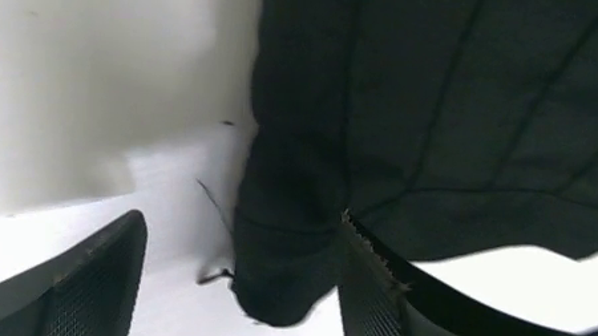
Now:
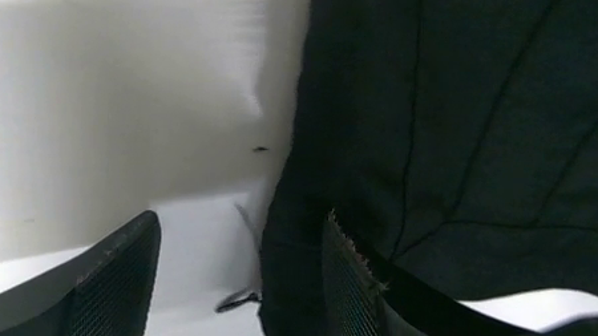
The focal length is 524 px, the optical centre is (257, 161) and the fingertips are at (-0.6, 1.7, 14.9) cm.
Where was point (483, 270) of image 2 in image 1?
[444, 232]
